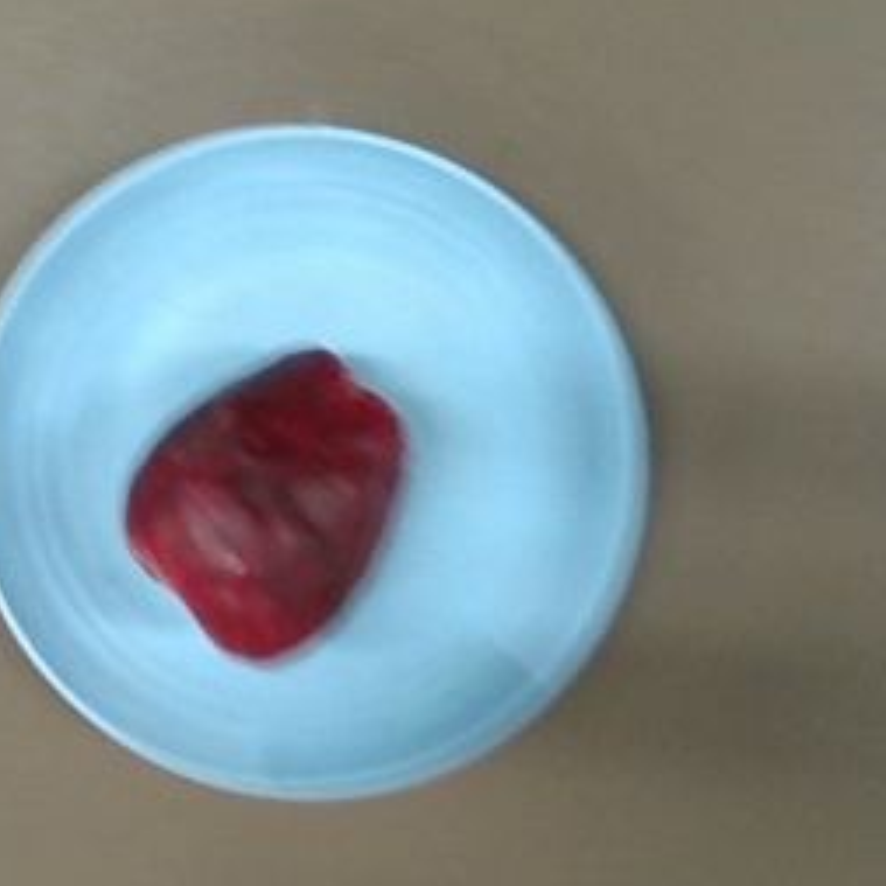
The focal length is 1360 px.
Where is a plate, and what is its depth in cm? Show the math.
Pixel: (246, 246)
Opposite edges: (304, 127), (304, 796)
Apparent span = 796 - 127 = 669 px
Actual span ~ 20.0 cm
Distance = focal length * actual span / apparent span = 1360 * 20.0 / 669 = 40.7 cm
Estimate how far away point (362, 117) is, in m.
0.403
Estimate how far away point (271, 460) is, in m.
0.343
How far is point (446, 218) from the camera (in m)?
0.394
